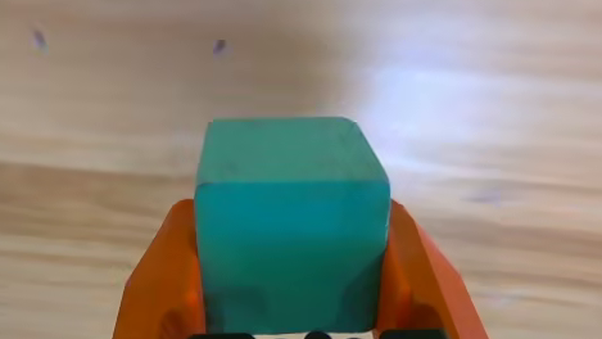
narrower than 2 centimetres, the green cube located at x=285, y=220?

No

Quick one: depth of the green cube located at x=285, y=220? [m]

0.107 metres

